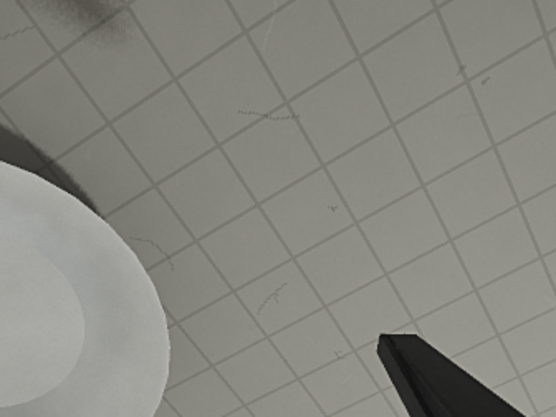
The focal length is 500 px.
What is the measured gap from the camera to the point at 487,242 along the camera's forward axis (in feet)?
0.68

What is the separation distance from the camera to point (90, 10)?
0.481 feet

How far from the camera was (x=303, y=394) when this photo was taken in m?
0.23

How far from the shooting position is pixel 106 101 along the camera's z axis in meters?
0.16

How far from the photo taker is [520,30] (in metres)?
0.17

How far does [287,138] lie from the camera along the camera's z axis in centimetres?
17.5

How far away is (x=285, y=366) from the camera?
0.712 feet

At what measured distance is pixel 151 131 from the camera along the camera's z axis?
165 mm

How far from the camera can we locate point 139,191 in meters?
0.17
